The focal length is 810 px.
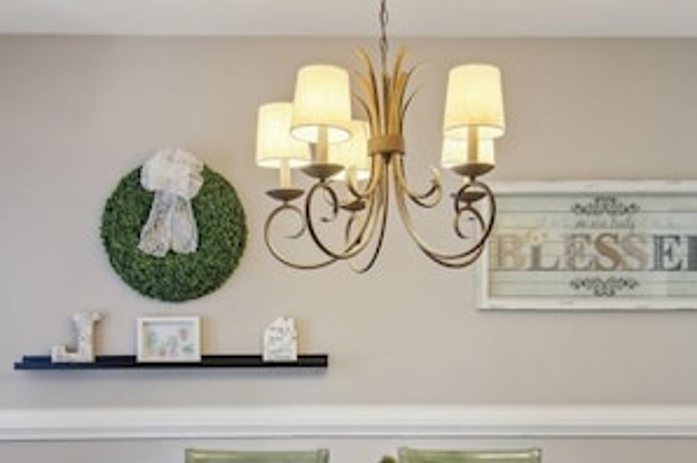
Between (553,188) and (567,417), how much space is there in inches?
35.2

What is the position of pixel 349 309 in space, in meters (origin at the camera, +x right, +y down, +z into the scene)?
(0.01, 0.31, 3.17)

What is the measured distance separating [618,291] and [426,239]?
2.55 ft

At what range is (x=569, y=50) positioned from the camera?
3250mm

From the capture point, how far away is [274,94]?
327 cm

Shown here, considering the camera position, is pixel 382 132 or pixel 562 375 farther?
pixel 562 375

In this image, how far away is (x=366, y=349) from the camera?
316 centimetres

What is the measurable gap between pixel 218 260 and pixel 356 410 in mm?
781

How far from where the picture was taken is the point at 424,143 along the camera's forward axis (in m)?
3.21

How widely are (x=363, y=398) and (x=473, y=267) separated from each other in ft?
2.19

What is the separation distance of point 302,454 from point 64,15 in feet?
5.97

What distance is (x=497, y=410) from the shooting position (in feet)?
10.2

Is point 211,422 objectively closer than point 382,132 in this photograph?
No

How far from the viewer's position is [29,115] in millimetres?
3273

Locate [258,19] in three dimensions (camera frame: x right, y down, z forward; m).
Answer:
(-0.32, -0.76, 3.13)

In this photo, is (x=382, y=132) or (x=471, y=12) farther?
(x=471, y=12)

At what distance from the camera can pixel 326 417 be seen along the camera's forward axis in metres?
3.11

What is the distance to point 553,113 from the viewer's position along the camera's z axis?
3.23m

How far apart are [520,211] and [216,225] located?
1.17m

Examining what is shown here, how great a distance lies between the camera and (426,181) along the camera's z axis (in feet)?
10.6

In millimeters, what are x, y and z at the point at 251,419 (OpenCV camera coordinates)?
(-375, 732, 3111)
